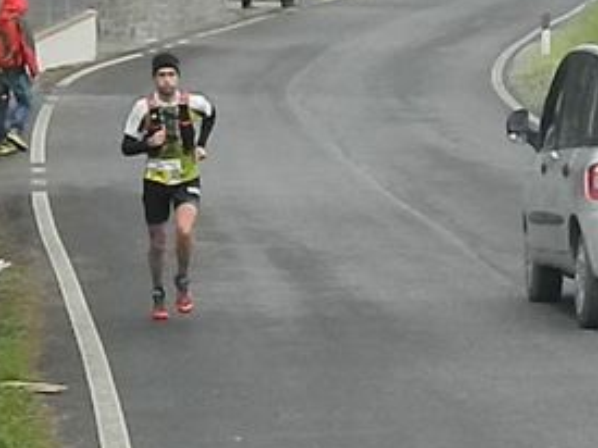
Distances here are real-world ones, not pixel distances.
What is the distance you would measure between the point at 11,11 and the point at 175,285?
10347 millimetres

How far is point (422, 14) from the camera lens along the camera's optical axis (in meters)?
53.0

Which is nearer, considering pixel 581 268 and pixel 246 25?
pixel 581 268

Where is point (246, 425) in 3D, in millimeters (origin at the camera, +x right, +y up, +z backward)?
(-260, -1003, -14345)

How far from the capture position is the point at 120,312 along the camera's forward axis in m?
19.1

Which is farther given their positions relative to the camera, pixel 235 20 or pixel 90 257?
pixel 235 20

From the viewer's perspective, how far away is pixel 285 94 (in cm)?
3903

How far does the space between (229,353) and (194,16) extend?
114 feet

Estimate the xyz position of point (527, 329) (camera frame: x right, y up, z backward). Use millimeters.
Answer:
(1433, -662, -18067)

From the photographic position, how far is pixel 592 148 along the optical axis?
59.2 feet

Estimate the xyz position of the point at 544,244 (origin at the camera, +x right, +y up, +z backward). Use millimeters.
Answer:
(1626, -137, -19067)

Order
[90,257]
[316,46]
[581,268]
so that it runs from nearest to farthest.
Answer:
1. [581,268]
2. [90,257]
3. [316,46]

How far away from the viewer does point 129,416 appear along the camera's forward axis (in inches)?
577

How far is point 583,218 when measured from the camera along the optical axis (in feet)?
58.8

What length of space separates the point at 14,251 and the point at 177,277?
4.25m

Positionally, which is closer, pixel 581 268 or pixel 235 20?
pixel 581 268

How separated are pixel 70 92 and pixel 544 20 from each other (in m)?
8.48

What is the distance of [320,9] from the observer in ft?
178

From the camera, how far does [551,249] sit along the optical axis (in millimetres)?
18878

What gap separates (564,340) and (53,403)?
377 centimetres

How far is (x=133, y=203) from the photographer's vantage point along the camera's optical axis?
26703mm

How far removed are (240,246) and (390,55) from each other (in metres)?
22.3

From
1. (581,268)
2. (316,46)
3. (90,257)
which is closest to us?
(581,268)
